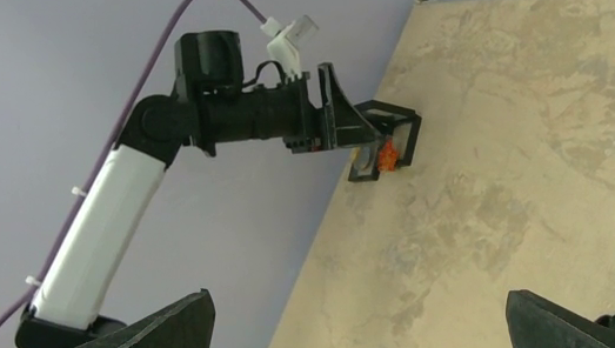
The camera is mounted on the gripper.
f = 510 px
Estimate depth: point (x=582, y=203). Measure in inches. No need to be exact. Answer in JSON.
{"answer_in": 16}
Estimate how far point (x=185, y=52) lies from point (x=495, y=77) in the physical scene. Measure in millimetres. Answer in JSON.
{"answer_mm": 341}
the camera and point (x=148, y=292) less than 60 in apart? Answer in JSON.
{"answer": true}
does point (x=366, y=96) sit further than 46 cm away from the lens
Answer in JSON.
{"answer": true}
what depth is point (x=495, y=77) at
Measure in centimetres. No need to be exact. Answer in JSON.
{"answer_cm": 56}
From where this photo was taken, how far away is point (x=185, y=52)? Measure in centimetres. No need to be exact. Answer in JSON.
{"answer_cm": 55}
